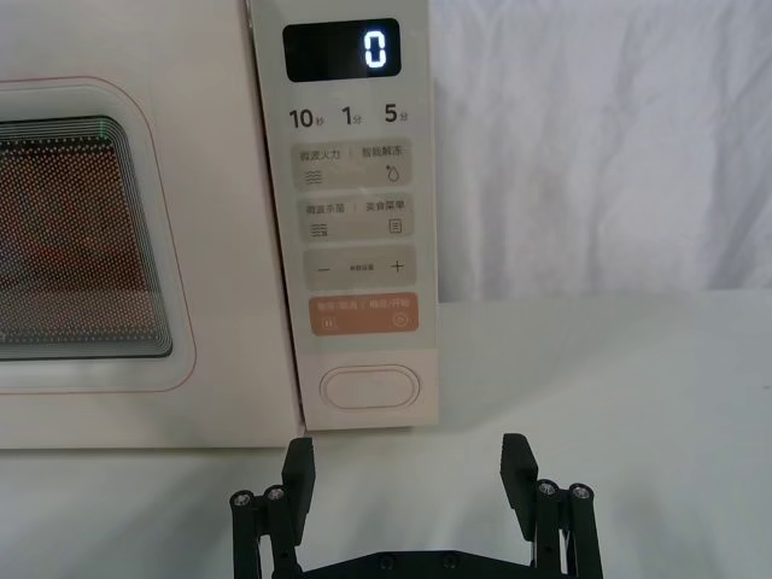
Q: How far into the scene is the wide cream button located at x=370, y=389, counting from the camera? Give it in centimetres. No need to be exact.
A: about 27 centimetres
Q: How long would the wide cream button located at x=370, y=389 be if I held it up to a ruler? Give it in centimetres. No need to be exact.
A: about 5 centimetres
